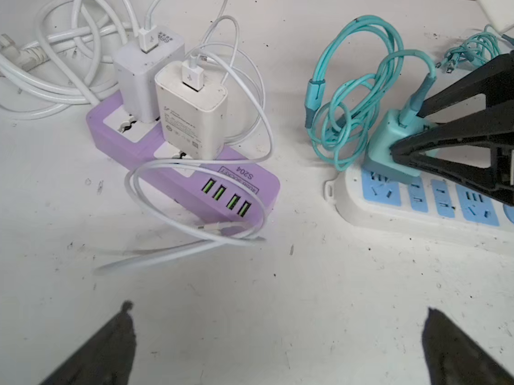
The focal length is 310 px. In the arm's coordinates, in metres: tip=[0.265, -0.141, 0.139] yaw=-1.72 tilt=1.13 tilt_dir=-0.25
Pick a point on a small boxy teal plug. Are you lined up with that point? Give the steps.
Small boxy teal plug: at (381, 146)
Spot straight below the gripper: (233, 361)
Error right in the picture ≈ 0.091 m
Error up in the picture ≈ 0.120 m
Picture right, in the arm's axes = (cos(yaw), sin(yaw)) = (cos(-1.72), sin(-1.72)) = (-0.149, -0.989)
Picture up, in the arm's axes = (-sin(yaw), cos(yaw)) = (0.989, -0.149)
Move = error right * picture right + error up * picture up = 0.091 * (-0.149, -0.989) + 0.120 * (0.989, -0.149) = (0.105, -0.108) m
Goal = tip + move = (0.265, -0.141) + (0.105, -0.108) = (0.370, -0.249) m
Distance to move = sqrt(0.105^2 + (-0.108)^2) = 0.151 m
Lined up (within 0.02 m)? 0.151 >= 0.02, so no
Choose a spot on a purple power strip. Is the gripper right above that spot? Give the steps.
Purple power strip: at (220, 185)
Spot straight below the gripper: (233, 361)
Error right in the picture ≈ -0.020 m
Error up in the picture ≈ 0.102 m
Picture right, in the arm's axes = (cos(yaw), sin(yaw)) = (cos(-1.72), sin(-1.72)) = (-0.149, -0.989)
Picture up, in the arm's axes = (-sin(yaw), cos(yaw)) = (0.989, -0.149)
Move = error right * picture right + error up * picture up = -0.020 * (-0.149, -0.989) + 0.102 * (0.989, -0.149) = (0.104, 0.005) m
Goal = tip + move = (0.265, -0.141) + (0.104, 0.005) = (0.369, -0.136) m
Distance to move = sqrt(0.104^2 + 0.005^2) = 0.104 m
Lined up (within 0.02 m)? 0.104 >= 0.02, so no
